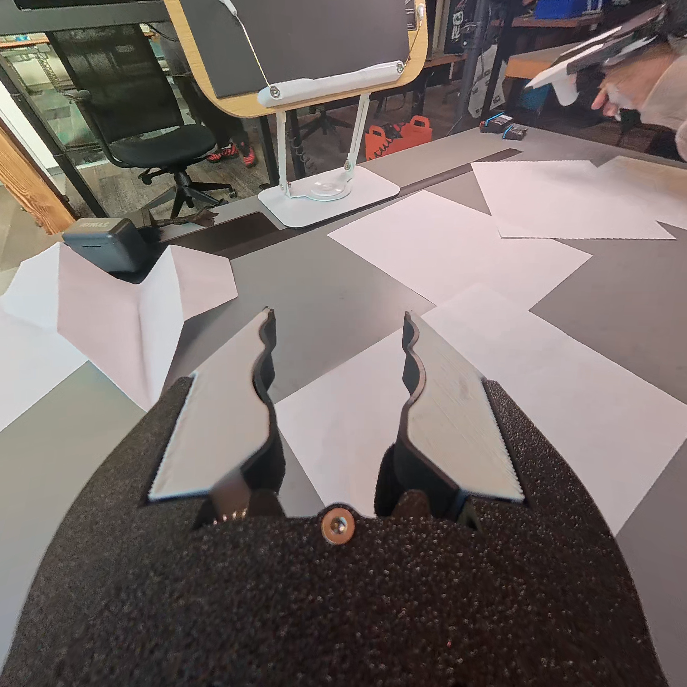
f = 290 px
From the viewpoint of this photo, the black box at (106, 245) is 36.4 cm away.
Seen from the camera, of the white paper sheet at (371, 409) and the white stand at (327, 197) the further one is the white stand.
From the camera's viewpoint, the farther of the folded sheet at (122, 305) and the point at (48, 380) is the folded sheet at (122, 305).
The distance from the grey table at (327, 290) to the white paper sheet at (371, 409) is 16.8 cm.
In camera coordinates, the grey table at (327, 290) has a depth of 35.6 cm.
The point at (533, 271) has a depth from the camera of 35.5 cm.
